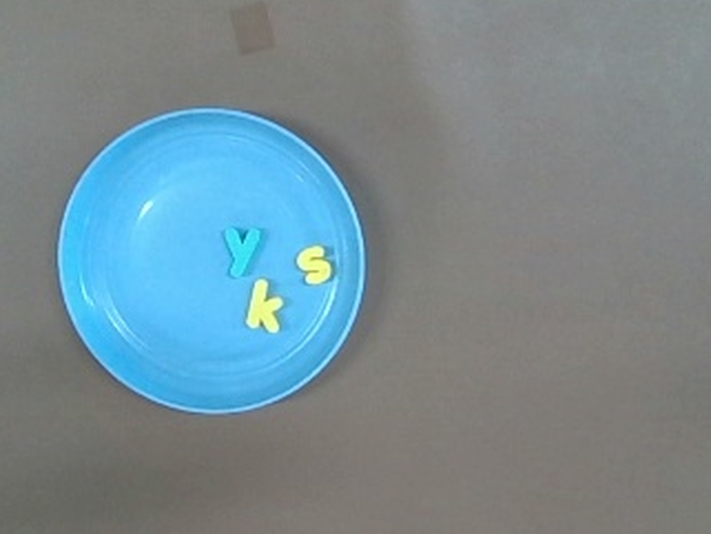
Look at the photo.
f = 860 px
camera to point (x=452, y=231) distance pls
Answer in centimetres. Its depth is about 57.4 centimetres.
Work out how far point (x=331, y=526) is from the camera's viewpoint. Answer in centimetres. Depth: 60.0 centimetres.
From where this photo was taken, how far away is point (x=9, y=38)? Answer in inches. About 22.0 inches.
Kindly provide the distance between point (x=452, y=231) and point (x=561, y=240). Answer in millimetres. Best guess: 73 millimetres.
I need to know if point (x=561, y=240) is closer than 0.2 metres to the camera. no
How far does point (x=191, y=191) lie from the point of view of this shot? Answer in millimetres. Point (x=191, y=191) sits about 566 millimetres away.
